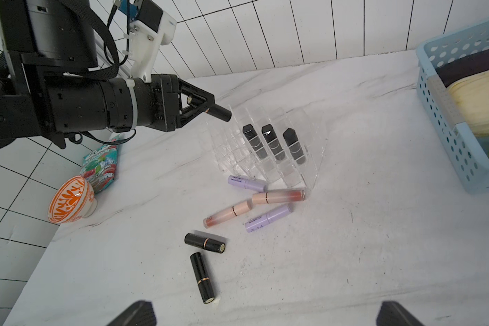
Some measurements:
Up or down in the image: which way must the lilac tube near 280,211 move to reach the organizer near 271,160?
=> up
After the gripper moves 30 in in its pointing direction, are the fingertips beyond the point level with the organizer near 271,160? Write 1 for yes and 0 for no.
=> 1
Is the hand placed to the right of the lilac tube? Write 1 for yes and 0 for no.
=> 0
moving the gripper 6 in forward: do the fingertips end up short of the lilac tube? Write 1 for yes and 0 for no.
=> 1
